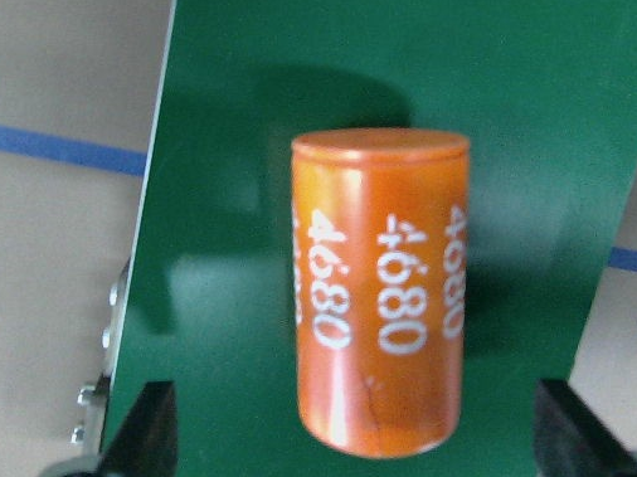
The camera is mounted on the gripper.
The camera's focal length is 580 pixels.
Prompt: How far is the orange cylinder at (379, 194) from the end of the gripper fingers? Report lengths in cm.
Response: 5.9 centimetres

